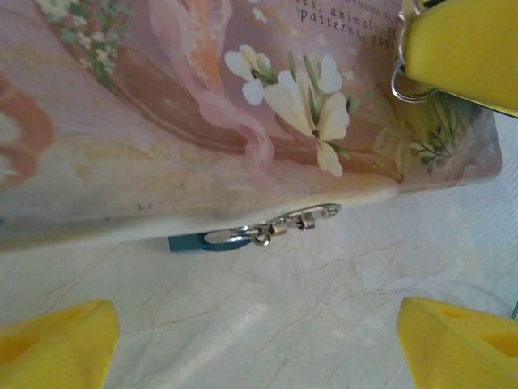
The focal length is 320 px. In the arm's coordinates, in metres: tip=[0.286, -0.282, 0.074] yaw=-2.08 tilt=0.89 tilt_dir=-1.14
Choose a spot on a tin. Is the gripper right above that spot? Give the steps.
Tin: pixel (202, 121)
Where the gripper would land: (181, 300)
Offset right in the image ≈ -0.034 m (measured parallel to the ground, though from here the point appears right of the landing spot)
Offset up in the image ≈ 0.041 m
Image right, in the arm's axes = (cos(yaw), sin(yaw)) = (cos(-2.08), sin(-2.08)) = (-0.487, -0.873)
Image up, in the arm's axes = (-sin(yaw), cos(yaw)) = (0.873, -0.487)
Move = offset right * image right + offset up * image up = -0.034 * (-0.487, -0.873) + 0.041 * (0.873, -0.487) = (0.052, 0.010) m
New position = tip + move = (0.286, -0.282) + (0.052, 0.010) = (0.338, -0.272) m
Length of the move = sqrt(0.052^2 + 0.010^2) = 0.053 m
Lined up (within 0.02 m)? 0.053 >= 0.02, so no
